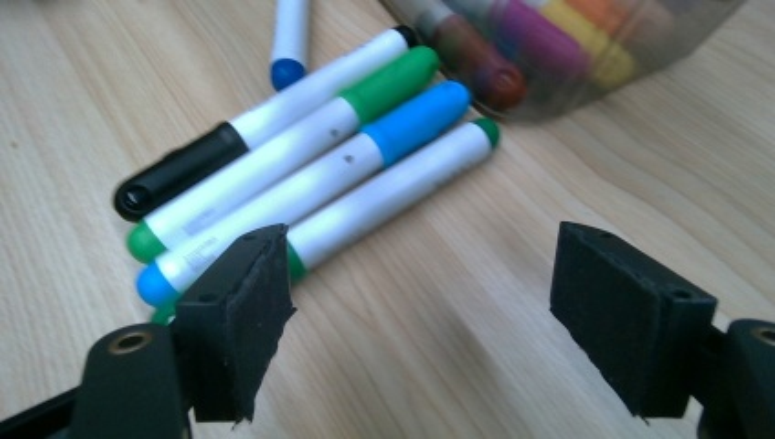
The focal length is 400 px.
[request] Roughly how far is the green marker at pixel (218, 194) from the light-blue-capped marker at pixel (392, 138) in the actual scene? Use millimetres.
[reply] Around 63 millimetres
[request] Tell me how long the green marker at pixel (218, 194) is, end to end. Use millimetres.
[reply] Around 132 millimetres
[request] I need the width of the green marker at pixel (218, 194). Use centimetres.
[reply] Around 1.4 centimetres
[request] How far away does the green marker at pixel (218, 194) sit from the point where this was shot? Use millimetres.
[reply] Around 132 millimetres
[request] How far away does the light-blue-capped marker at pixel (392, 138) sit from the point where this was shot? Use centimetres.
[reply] Around 14.3 centimetres
